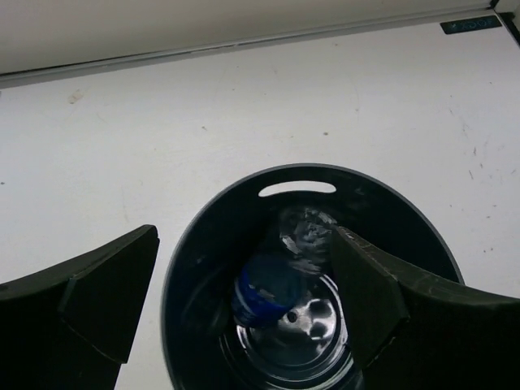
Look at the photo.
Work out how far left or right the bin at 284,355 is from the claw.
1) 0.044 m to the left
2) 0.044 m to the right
2)
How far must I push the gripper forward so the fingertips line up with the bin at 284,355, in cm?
1.7 cm.
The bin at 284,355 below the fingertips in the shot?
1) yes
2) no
1)
